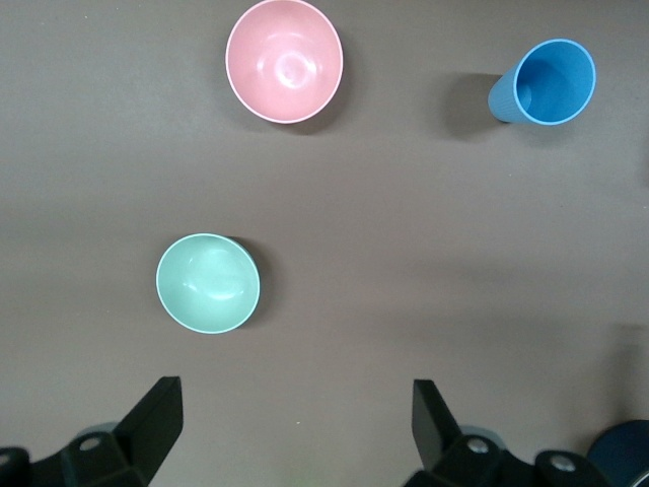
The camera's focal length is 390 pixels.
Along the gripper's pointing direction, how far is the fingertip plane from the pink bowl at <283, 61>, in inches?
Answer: 14.0
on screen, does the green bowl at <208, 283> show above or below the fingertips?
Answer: Above
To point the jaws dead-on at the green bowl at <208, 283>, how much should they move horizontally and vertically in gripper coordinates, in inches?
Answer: left: 6.1 and down: 1.6
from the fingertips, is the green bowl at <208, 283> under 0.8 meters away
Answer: Yes
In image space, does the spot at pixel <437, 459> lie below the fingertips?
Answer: Yes
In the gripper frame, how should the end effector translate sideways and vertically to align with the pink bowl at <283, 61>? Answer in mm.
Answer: left: 40 and up: 250
